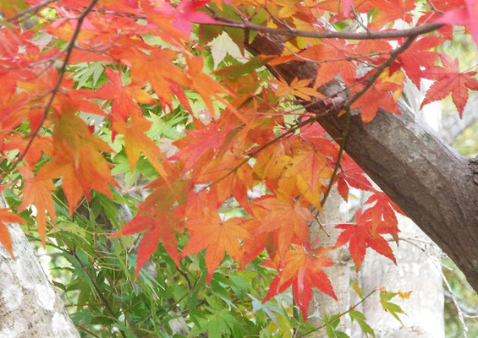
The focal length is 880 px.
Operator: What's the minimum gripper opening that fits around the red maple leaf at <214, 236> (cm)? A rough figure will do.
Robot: 8 cm.
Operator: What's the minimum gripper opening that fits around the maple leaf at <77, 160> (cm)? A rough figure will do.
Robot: 8 cm.
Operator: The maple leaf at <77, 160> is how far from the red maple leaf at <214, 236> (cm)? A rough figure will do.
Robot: 29 cm.
